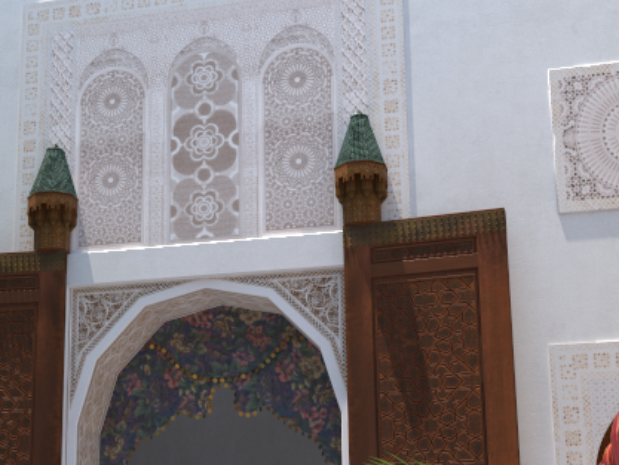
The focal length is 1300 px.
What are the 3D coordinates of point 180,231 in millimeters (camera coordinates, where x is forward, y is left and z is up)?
(4971, 495, 5)

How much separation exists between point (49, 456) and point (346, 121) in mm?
1679

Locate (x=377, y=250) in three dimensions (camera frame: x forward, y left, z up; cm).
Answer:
(472, -24, -7)

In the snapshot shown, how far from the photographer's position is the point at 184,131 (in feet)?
16.7

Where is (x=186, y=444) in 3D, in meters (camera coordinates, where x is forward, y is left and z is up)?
(7.57, 0.72, -1.25)

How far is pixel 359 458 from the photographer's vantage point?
4.50m

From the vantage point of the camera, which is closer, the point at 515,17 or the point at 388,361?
the point at 388,361

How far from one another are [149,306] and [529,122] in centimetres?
155

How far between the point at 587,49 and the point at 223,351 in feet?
5.73

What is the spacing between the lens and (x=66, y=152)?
517cm

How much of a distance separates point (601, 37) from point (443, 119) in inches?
24.6

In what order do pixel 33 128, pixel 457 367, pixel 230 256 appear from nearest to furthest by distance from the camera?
1. pixel 457 367
2. pixel 230 256
3. pixel 33 128

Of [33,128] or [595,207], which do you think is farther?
[33,128]

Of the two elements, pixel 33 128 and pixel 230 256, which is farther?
pixel 33 128

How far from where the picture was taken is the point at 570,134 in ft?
15.7

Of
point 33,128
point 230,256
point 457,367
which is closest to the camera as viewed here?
point 457,367

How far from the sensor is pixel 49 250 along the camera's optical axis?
497 cm

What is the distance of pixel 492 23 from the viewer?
16.4ft

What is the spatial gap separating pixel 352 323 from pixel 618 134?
1144 mm

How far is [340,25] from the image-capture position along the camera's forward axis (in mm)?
5098

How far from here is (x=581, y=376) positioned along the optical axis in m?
4.53

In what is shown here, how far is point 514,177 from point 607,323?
622 millimetres

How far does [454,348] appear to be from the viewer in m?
4.53
